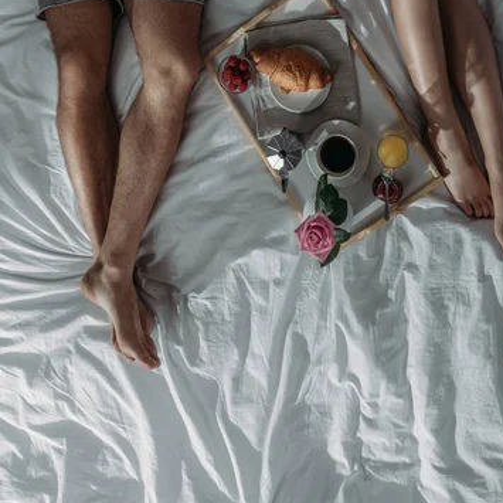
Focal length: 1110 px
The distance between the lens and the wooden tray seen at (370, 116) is 2.18 m.
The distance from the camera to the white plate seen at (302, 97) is 2.18 m.
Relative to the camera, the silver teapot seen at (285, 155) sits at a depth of 2.11 m.
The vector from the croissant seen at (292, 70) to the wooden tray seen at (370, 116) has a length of 0.18 m.
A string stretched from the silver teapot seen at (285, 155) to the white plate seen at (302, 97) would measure 0.13 m.
